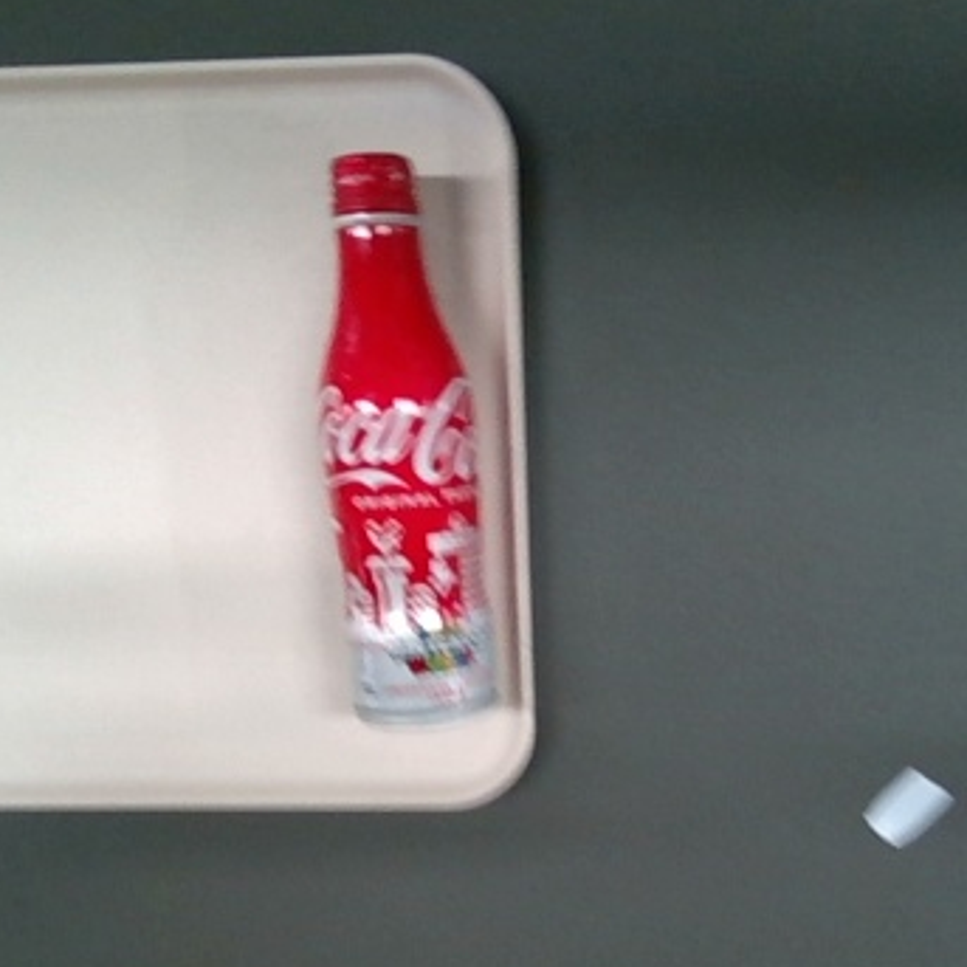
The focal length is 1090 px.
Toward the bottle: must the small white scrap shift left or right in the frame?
left
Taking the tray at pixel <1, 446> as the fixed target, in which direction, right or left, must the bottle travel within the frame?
left
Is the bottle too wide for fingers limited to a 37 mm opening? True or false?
True.
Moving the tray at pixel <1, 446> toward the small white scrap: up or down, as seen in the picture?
down
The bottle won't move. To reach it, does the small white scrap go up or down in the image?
up
